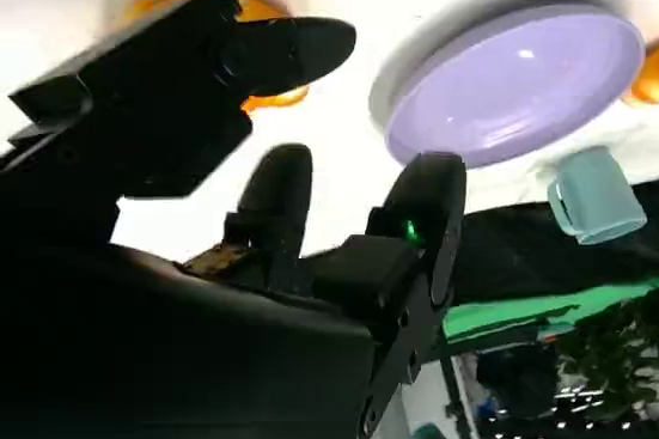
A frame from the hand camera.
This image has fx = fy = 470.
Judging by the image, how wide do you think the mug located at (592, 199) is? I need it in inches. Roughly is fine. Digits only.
3
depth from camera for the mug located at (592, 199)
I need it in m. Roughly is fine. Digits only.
0.52
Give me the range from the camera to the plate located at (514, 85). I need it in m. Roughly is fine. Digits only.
0.37
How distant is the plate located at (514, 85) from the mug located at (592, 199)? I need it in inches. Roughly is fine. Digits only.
8
